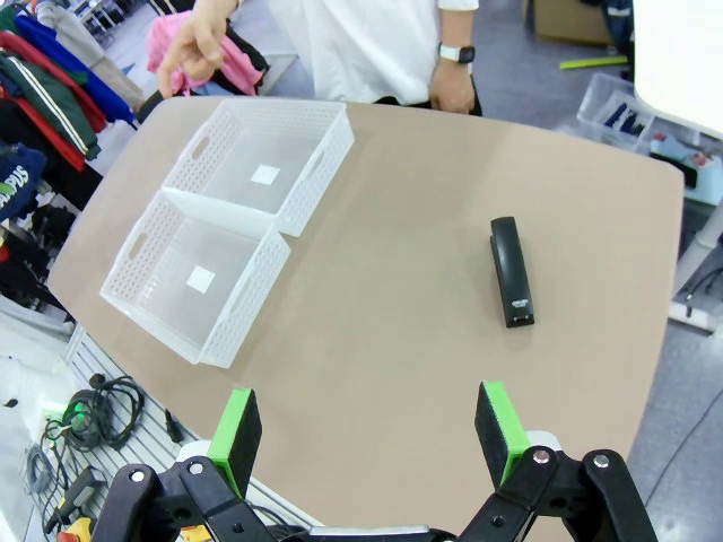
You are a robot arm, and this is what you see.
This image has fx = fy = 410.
I want the depth gap: how far behind the surface at column 181, row 180 is the surface at column 595, row 134? Reply in plain English. From the viewpoint, the surface at column 595, row 134 is farther than the surface at column 181, row 180 by approximately 78.5 cm.
What distance is there between the surface at column 583, row 24 and the surface at column 697, row 299? Reply in plain English. A string stretched from the surface at column 583, row 24 to the surface at column 697, row 299 would measure 148.9 cm.
Tell me how far it is between the black stapler at column 511, row 273 and the surface at column 567, row 484. Reply in plain English. The direct distance between the black stapler at column 511, row 273 and the surface at column 567, row 484 works out to 35.8 cm.
depth from camera for the surface at column 183, row 515
Reply in plain English. The camera sees the surface at column 183, row 515 at a depth of 8.7 cm.
What distance separates the black stapler at column 511, row 273 from the camera? Reply in plain English. From the lens, the black stapler at column 511, row 273 is about 42.0 cm away.
